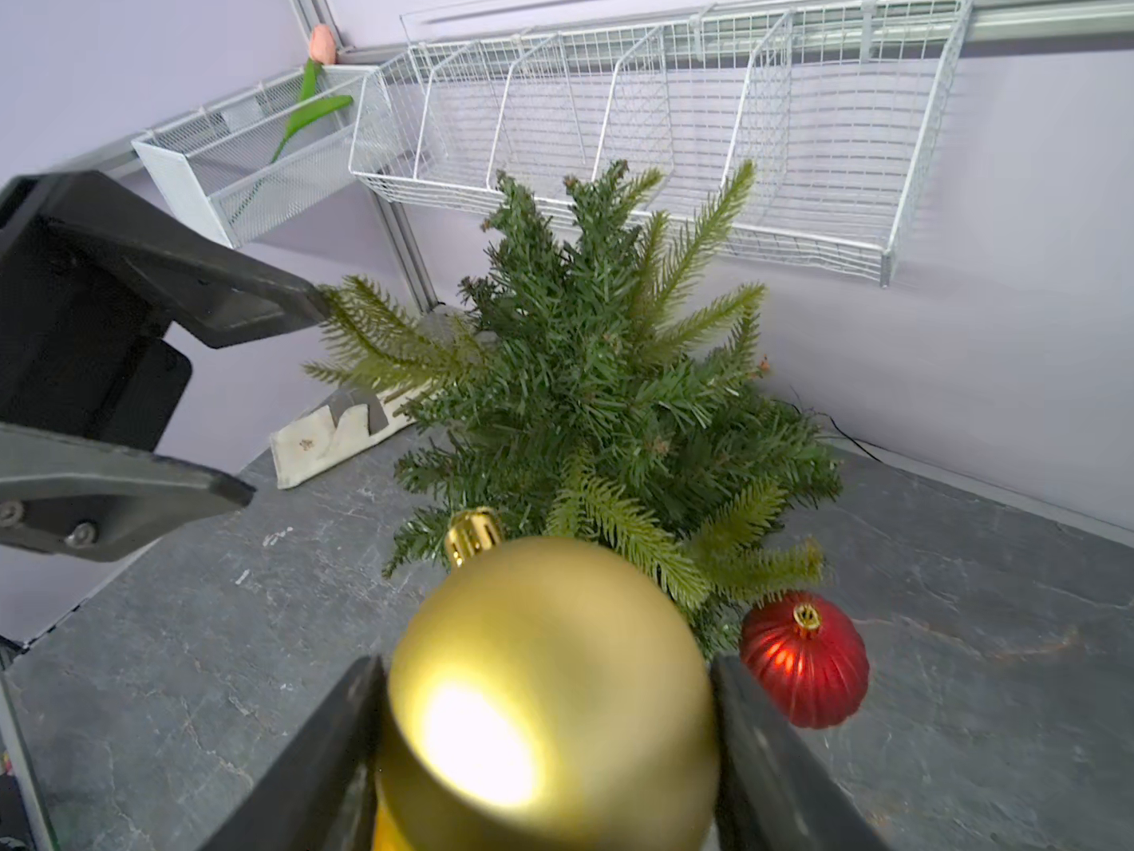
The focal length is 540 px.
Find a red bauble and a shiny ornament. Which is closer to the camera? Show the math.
Red bauble: at (802, 646), depth ≈ 24.1 cm
Shiny ornament: at (547, 738), depth ≈ 6.9 cm
Depths: 6.9 < 24.1
Closer: shiny ornament
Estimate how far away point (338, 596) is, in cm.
58.9
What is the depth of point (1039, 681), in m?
0.404
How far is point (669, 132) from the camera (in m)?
0.507
